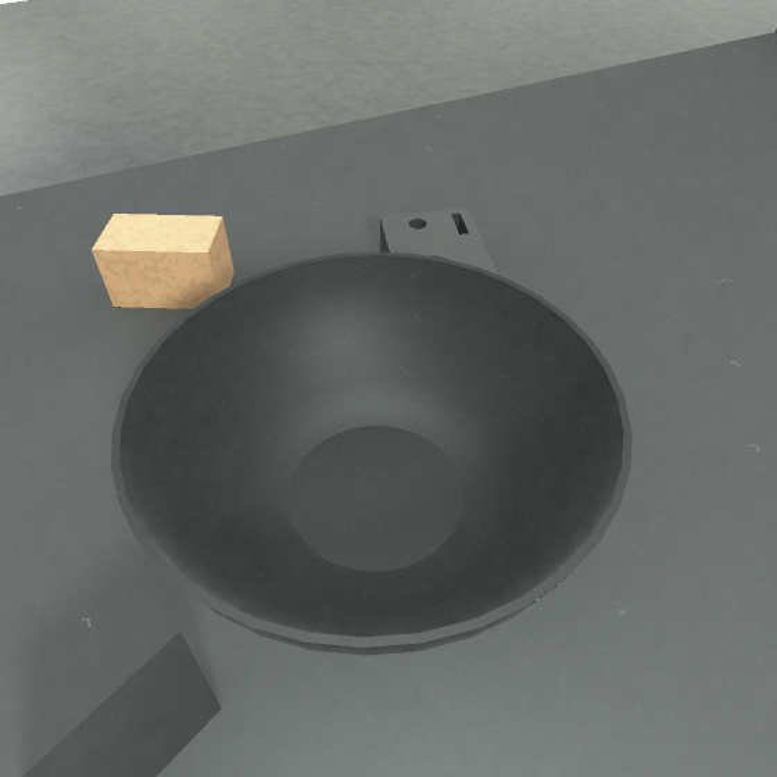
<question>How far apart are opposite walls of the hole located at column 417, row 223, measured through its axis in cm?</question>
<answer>1.1</answer>
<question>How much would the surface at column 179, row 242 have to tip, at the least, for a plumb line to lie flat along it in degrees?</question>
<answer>90</answer>
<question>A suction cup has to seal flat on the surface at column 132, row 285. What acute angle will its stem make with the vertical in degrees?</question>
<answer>90</answer>
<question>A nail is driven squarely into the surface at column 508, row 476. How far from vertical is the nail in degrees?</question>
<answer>37</answer>
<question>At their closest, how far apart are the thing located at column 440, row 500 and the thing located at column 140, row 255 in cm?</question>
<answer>7.0</answer>
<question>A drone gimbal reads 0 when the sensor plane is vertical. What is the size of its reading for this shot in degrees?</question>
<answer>46</answer>
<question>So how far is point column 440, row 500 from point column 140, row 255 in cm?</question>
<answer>21.5</answer>
